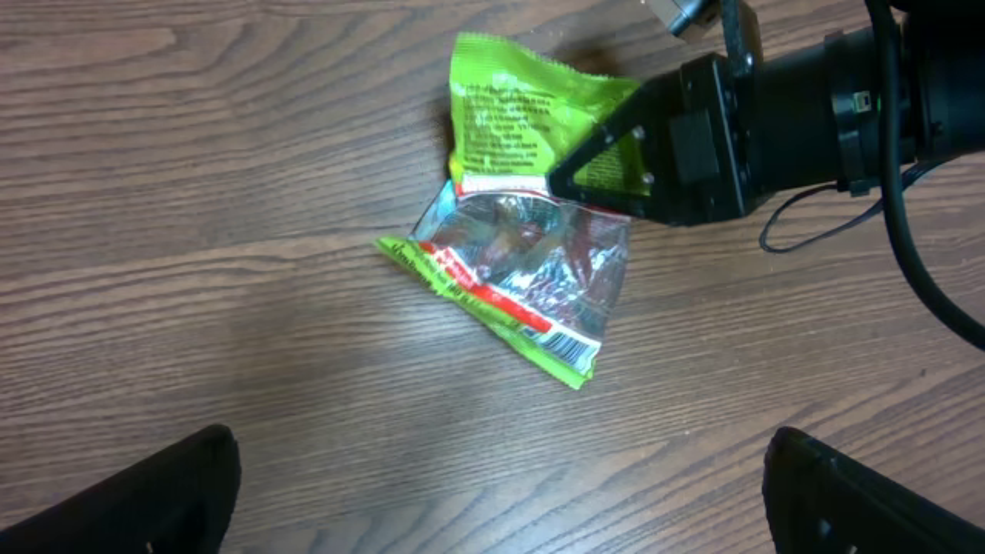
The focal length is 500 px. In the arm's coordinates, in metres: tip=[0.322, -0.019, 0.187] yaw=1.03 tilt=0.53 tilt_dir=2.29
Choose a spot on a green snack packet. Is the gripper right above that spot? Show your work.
Green snack packet: pixel (517, 253)
Going straight down, the gripper lands at: (432, 354)
Offset right in the image ≈ 0.045 m
Offset up in the image ≈ 0.057 m
Image right, in the arm's axes = (cos(yaw), sin(yaw)) = (cos(1.03), sin(1.03)) = (0.515, 0.857)
Image up, in the arm's axes = (-sin(yaw), cos(yaw)) = (-0.857, 0.515)
Move = offset right × image right + offset up × image up = 0.045 × (0.515, 0.857) + 0.057 × (-0.857, 0.515) = (-0.026, 0.068) m
Goal = tip + move = (0.322, -0.019) + (-0.026, 0.068) = (0.296, 0.049) m
Distance to move = √((-0.026)² + 0.068²) = 0.073 m
Lined up (within 0.02 m)? 0.073 ≥ 0.02, so no
